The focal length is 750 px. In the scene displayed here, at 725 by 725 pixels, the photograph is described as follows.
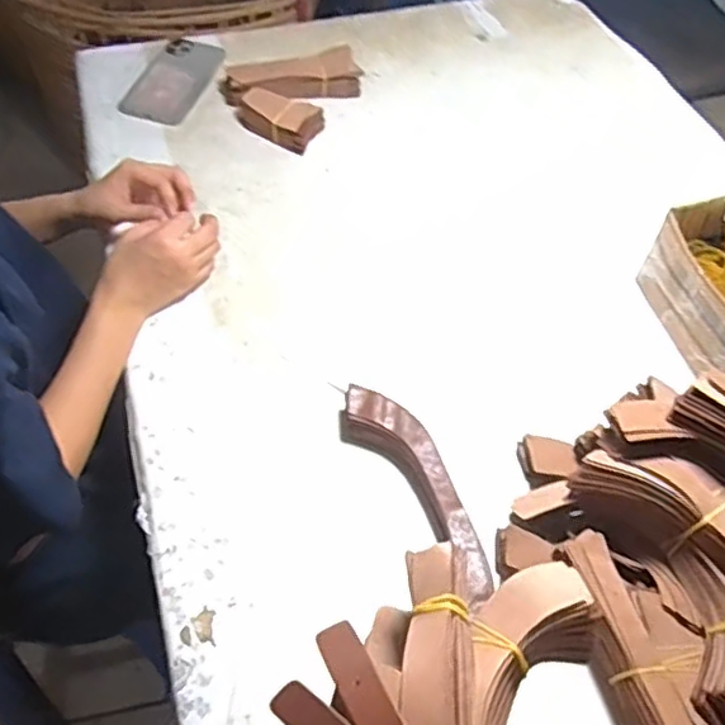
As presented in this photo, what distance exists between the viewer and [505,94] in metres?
1.010

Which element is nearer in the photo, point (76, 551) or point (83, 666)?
point (76, 551)

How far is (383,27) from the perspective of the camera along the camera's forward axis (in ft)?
3.494

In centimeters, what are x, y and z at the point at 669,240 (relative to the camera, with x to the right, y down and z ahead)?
(29.5, -11.7, 71.8)

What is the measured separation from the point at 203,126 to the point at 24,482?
20.87 inches

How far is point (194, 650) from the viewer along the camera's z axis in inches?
22.43

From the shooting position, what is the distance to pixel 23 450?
0.561m

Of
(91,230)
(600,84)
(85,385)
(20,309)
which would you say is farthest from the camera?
(600,84)

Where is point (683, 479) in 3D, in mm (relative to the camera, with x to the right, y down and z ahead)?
(225, 82, 525)

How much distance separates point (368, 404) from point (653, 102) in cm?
62.7

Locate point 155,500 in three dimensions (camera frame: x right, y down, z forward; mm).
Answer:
(-177, 118, 639)

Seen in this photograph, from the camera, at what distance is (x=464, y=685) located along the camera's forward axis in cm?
31.9

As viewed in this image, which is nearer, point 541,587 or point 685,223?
point 541,587

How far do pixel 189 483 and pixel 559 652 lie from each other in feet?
1.202

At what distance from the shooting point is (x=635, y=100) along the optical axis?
98.5 cm

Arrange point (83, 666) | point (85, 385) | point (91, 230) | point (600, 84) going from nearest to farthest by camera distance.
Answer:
point (85, 385), point (91, 230), point (600, 84), point (83, 666)

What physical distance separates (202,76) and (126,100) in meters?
0.103

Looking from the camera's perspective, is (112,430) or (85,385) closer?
(85,385)

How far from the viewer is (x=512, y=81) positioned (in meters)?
1.019

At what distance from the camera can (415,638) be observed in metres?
0.330

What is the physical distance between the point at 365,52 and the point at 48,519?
724mm

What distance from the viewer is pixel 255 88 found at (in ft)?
3.035

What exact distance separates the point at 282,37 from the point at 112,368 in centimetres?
55.9
